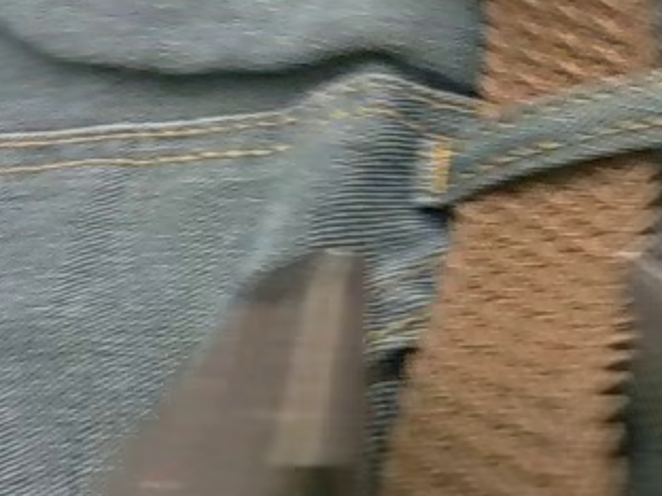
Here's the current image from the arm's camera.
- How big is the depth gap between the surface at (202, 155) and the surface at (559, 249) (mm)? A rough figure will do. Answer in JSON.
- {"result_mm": 40}
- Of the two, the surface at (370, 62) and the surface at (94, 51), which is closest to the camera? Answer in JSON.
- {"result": "surface at (370, 62)"}
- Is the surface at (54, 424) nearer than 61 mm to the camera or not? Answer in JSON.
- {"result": false}
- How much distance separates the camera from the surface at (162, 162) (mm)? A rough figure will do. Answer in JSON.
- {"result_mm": 141}
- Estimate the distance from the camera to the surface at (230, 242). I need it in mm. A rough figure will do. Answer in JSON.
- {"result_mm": 128}
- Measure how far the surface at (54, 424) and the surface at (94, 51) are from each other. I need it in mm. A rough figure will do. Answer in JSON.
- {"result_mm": 68}
